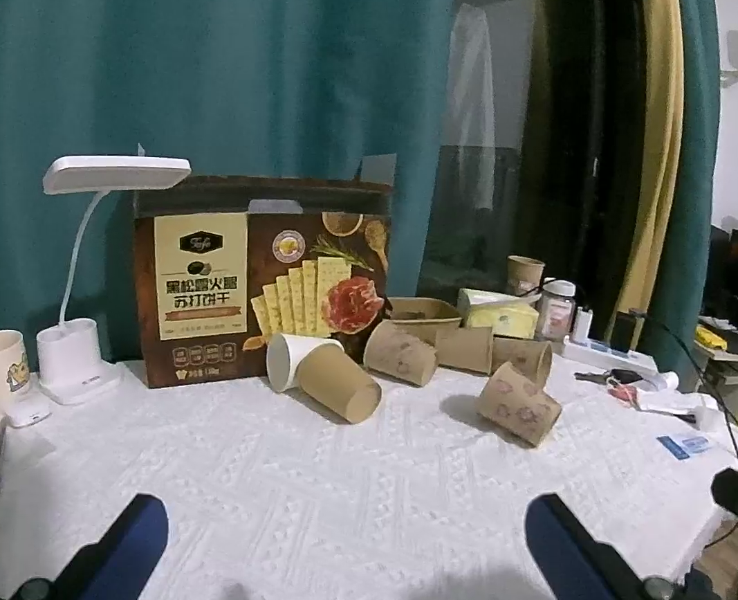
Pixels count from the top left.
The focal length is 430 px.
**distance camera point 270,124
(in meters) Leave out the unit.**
0.588

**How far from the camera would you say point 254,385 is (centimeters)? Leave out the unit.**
51.7

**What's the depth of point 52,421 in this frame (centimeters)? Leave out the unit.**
37.0

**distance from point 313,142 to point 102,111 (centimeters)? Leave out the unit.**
32.3

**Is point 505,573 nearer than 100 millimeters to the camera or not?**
No

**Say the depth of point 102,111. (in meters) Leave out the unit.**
0.446

